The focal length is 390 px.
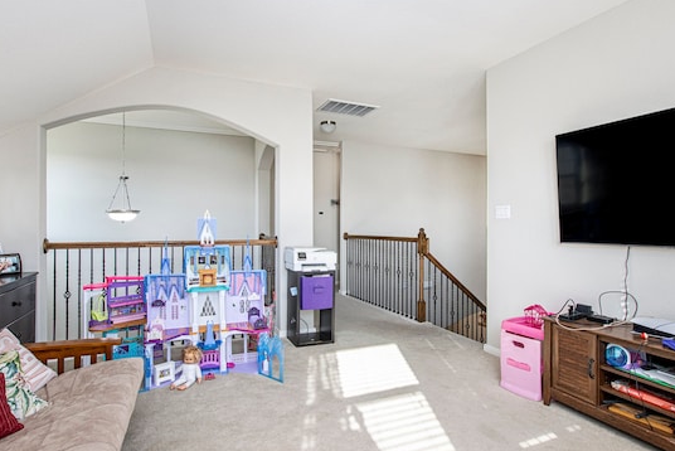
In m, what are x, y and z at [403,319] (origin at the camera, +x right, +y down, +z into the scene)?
(0.86, 1.23, 5.04)

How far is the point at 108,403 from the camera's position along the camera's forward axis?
1.78m

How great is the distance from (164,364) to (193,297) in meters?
0.52

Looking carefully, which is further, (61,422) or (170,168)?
(170,168)

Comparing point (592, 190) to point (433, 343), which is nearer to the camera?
point (592, 190)

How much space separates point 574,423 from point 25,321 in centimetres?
401

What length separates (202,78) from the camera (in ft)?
12.7

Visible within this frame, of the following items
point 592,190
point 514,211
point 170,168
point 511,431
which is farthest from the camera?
point 170,168

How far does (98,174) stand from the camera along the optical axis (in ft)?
18.8

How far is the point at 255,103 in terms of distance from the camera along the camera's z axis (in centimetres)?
408

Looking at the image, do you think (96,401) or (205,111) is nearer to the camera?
(96,401)

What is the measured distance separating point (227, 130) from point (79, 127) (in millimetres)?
2073

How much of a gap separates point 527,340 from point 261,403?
189 centimetres

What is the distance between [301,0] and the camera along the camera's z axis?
260cm

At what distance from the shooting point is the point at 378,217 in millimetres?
7020

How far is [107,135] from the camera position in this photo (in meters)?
5.78

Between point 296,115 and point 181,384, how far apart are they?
2.85 meters

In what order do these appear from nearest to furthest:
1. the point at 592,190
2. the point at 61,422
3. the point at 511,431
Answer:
1. the point at 61,422
2. the point at 511,431
3. the point at 592,190

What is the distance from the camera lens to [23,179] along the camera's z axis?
3435mm

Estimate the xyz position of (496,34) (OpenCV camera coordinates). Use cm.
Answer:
(125, -150, 303)

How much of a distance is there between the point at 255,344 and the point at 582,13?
374cm

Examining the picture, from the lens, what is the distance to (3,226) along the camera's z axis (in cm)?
340

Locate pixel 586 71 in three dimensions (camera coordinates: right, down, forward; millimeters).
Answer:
(1810, -1121, 2810)
